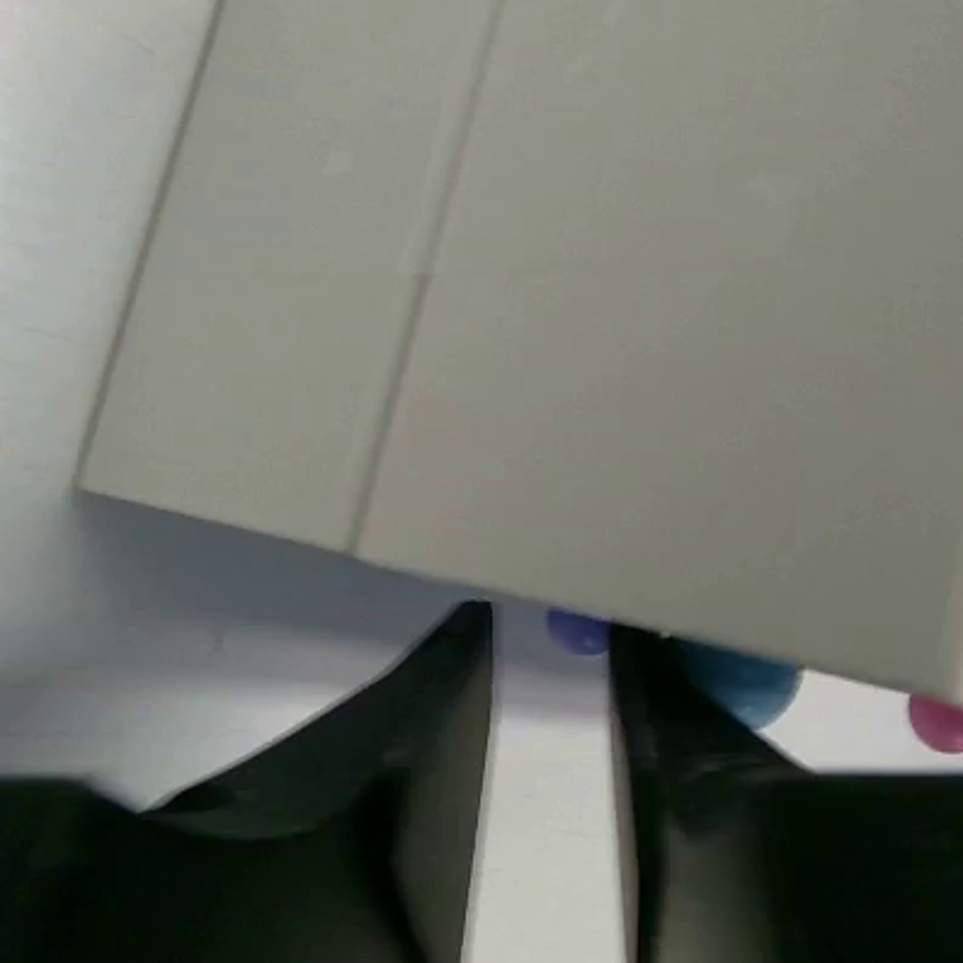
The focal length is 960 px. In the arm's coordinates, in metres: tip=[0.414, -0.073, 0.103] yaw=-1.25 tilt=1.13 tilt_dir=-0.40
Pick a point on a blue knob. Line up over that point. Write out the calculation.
Blue knob: pixel (753, 685)
Going straight down, the gripper lands at: (549, 625)
Gap right in the image ≈ -0.002 m
Gap up in the image ≈ -0.003 m
Image right, in the arm's axes = (cos(yaw), sin(yaw)) = (cos(-1.25), sin(-1.25)) = (0.315, -0.949)
Image up, in the arm's axes = (-sin(yaw), cos(yaw)) = (0.949, 0.315)
Move = gap right × image right + gap up × image up = -0.002 × (0.315, -0.949) + (-0.003) × (0.949, 0.315) = (-0.003, 0.001) m
Target = tip + move = (0.414, -0.073) + (-0.003, 0.001) = (0.411, -0.072) m
Length of the move = √((-0.003)² + 0.001²) = 0.003 m
Lined up to begin with (within 0.02 m)? 0.003 < 0.02, so yes
